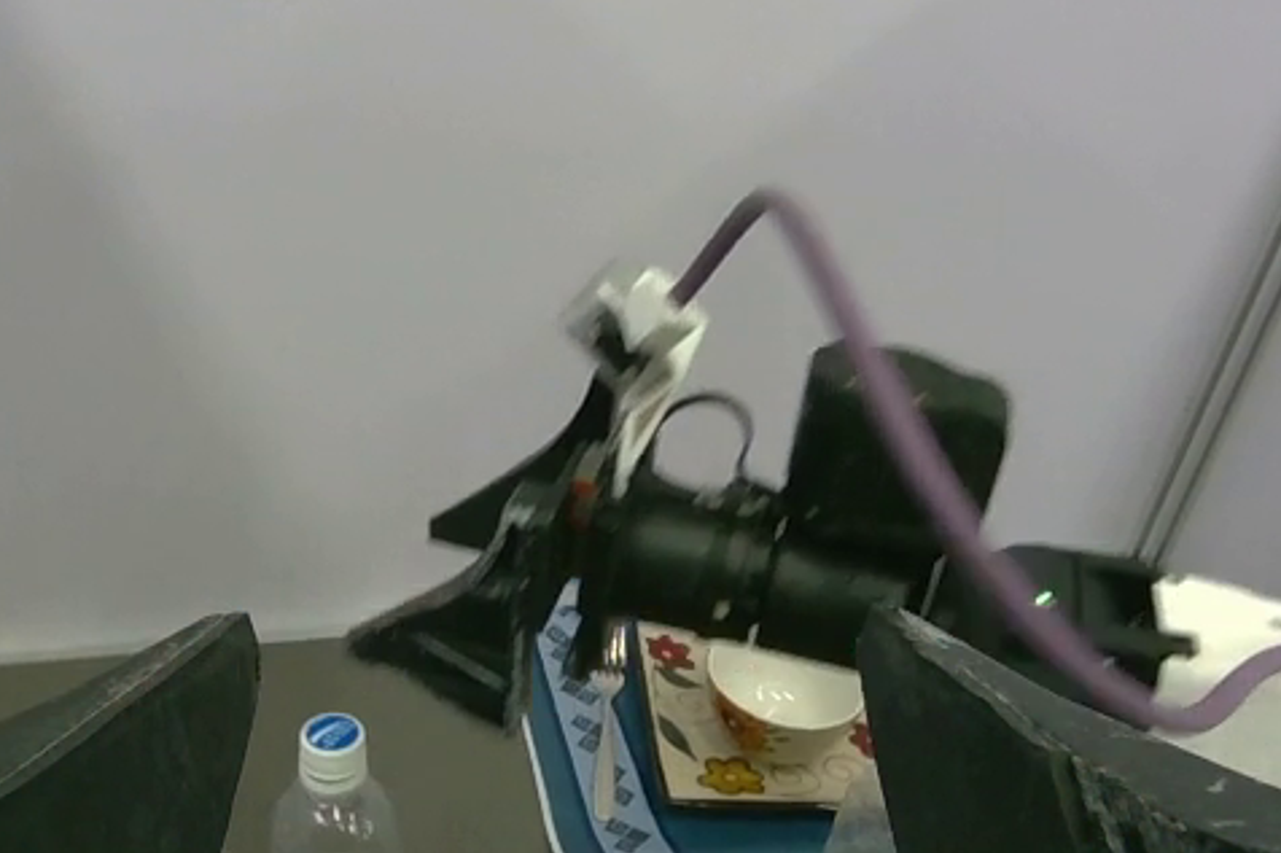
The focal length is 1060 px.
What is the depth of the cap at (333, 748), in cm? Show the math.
True size ≈ 3.5 cm
Edge pixels: (333, 714), (333, 792)
Apparent size = 792 − 714 = 78 px
Distance = focal length × true size / apparent size = 1060 × 3.5 / 78 = 47.6 cm
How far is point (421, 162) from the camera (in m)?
0.739
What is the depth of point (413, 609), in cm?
40.9
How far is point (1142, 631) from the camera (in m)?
0.349
